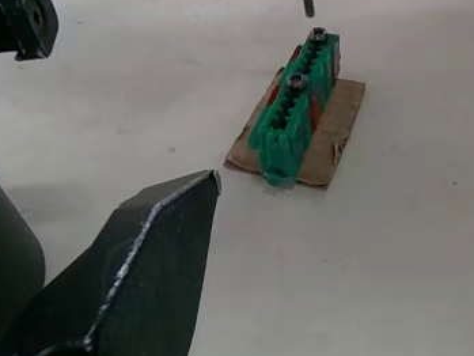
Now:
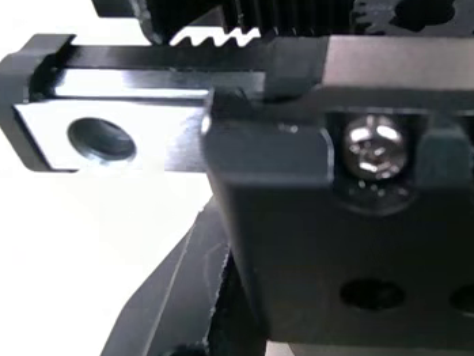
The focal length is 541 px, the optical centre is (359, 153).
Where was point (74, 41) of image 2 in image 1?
out of view
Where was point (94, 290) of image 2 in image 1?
out of view
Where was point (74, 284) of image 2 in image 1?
out of view
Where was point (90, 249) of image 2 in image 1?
out of view
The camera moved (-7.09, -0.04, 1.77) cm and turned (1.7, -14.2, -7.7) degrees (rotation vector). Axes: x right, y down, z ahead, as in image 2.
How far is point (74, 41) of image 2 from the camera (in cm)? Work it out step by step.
Same point in image 1: out of view, so can't triangulate
Depth ≈ 6.2 cm
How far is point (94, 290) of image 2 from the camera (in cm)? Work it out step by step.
Same point in image 1: out of view, so can't triangulate
Depth ≈ 10.7 cm
